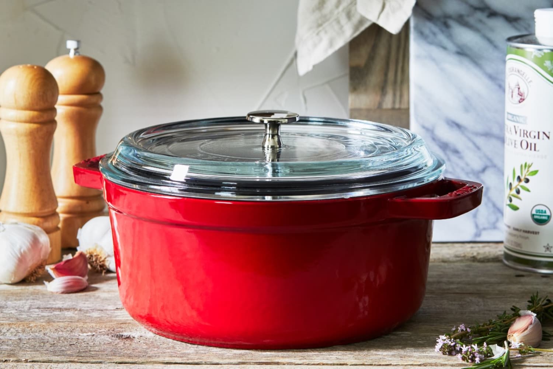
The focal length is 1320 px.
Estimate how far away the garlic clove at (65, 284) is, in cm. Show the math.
Opposite edges: (45, 286), (88, 283)
Actual span ~ 3.7 cm
Span in pixels = sqrt((88 - 45)**2 + (286 - 283)**2) = 43 px
Depth = focal length * actual span / span in pixels = 1320 * 3.7 / 43 = 113.6 cm
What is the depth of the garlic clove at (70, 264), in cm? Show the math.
Opposite edges: (46, 267), (88, 266)
Actual span ~ 3.8 cm
Span in pixels = sqrt((88 - 46)**2 + (267 - 266)**2) = 42 px
Depth = focal length * actual span / span in pixels = 1320 * 3.8 / 42 = 119.4 cm
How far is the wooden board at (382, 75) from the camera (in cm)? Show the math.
Opposite edges: (378, 25), (378, 122)
Actual span ~ 9.8 cm
Span in pixels = 122 - 25 = 97 px
Depth = focal length * actual span / span in pixels = 1320 * 9.8 / 97 = 133.4 cm
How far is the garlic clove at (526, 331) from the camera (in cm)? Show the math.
Opposite edges: (524, 310), (525, 345)
Actual span ~ 2.8 cm
Span in pixels = sqrt((525 - 524)**2 + (345 - 310)**2) = 35 px
Depth = focal length * actual span / span in pixels = 1320 * 2.8 / 35 = 105.6 cm
